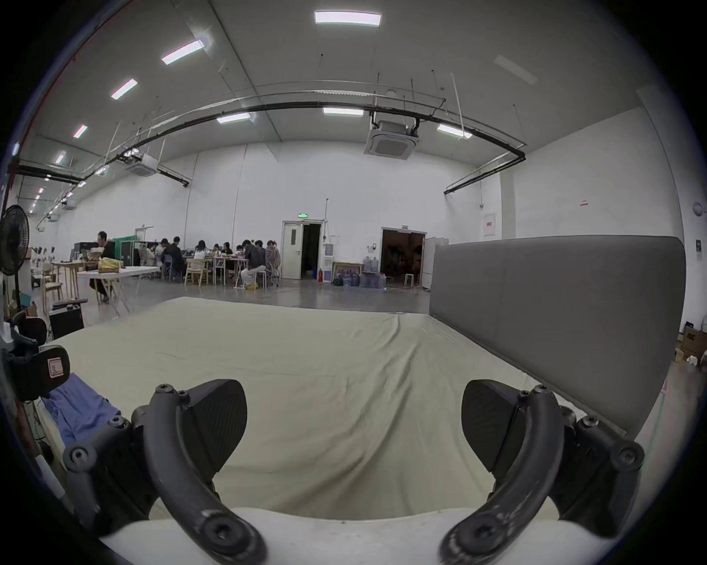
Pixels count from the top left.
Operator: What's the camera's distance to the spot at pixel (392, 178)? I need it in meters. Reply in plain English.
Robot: Measured from the camera, the spot at pixel (392, 178) is 7.0 meters away.
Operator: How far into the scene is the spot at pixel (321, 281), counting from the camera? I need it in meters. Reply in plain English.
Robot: The distance between the camera and the spot at pixel (321, 281) comes out to 7.1 meters.
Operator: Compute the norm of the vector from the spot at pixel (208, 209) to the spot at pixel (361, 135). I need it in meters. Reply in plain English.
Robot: The estimated distance from the spot at pixel (361, 135) to the spot at pixel (208, 209) is 6.4 meters.
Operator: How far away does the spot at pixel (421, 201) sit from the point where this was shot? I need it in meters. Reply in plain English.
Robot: Measured from the camera, the spot at pixel (421, 201) is 7.2 meters away.
